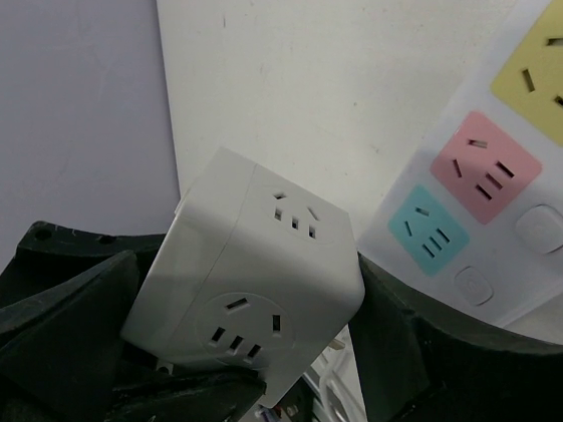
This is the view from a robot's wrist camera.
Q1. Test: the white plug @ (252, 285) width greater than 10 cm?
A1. No

